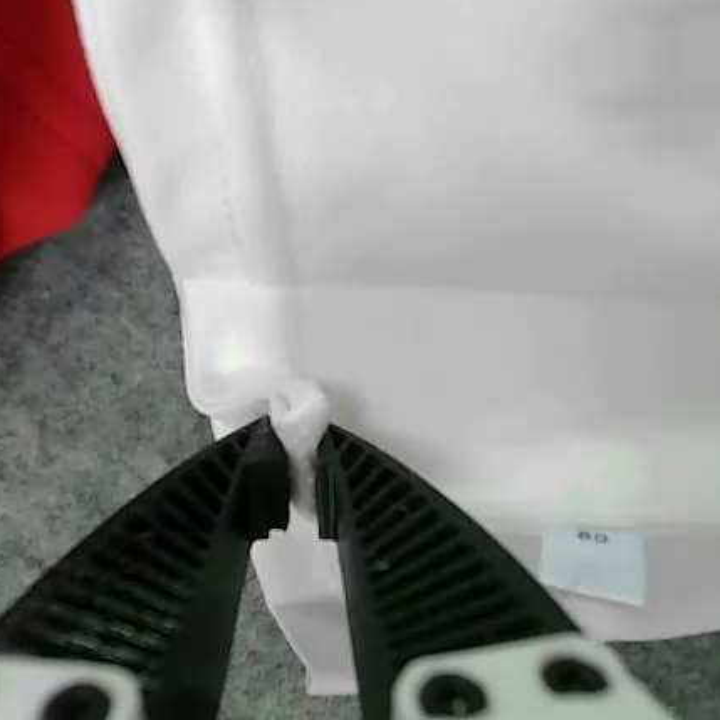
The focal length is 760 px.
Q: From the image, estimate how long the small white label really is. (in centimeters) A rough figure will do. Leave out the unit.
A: 2
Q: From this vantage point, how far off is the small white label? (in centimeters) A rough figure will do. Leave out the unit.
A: 14
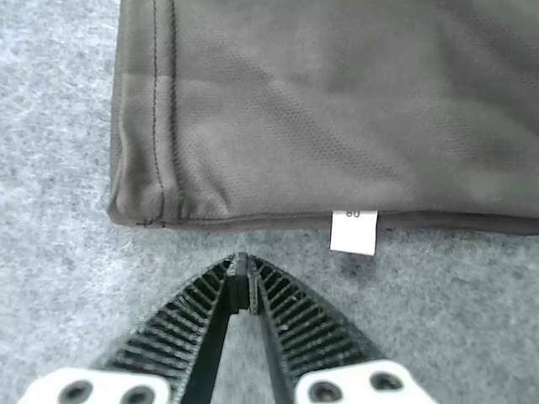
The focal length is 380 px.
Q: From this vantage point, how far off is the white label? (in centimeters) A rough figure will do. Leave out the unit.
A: 12
